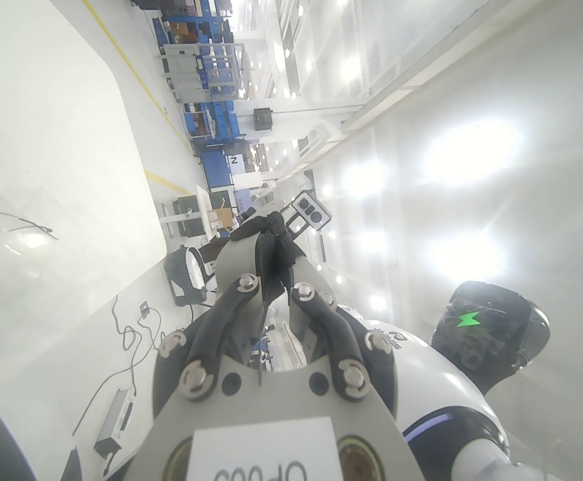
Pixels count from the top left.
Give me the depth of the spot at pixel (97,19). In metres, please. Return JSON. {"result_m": 1.904}
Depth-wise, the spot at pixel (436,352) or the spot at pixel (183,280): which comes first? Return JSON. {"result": "spot at pixel (436,352)"}
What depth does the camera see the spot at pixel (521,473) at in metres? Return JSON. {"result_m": 0.274}
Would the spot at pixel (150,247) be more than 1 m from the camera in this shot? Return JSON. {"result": false}
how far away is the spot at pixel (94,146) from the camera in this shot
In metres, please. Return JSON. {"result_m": 0.451}
